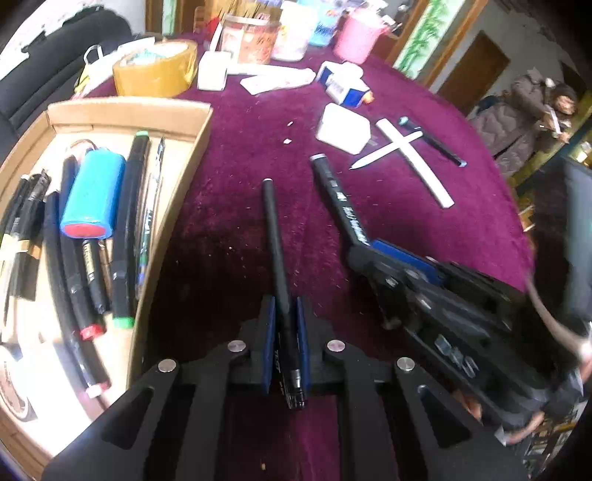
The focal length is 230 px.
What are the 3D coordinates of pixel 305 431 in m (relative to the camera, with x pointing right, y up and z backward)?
(0.013, -0.116, -0.105)

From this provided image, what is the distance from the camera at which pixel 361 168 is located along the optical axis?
0.213 m

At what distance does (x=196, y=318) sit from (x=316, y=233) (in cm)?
10.2

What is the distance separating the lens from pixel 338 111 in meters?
0.212

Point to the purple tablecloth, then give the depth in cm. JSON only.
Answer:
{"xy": [237, 155], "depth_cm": 18.1}

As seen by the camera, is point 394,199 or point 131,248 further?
point 394,199

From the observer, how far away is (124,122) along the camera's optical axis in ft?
0.457

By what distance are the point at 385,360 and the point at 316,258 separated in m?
0.092

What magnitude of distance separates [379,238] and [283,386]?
0.454ft

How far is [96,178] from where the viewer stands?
105 millimetres

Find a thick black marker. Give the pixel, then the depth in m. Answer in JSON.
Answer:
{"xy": [339, 196], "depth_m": 0.165}

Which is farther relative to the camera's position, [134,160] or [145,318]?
[134,160]

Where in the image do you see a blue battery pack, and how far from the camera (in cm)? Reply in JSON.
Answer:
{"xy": [93, 192], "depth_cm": 10.0}

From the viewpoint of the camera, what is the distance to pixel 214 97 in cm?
21.3

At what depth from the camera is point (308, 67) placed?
305 mm

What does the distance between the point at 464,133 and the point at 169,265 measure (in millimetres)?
719

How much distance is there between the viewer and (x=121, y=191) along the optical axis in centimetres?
11.7

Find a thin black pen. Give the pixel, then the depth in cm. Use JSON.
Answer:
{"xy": [276, 259], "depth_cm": 13.2}

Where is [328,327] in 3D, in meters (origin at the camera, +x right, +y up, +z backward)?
(0.018, -0.036, -0.092)

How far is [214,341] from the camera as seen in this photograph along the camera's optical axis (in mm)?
120

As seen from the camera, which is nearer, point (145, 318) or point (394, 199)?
point (145, 318)
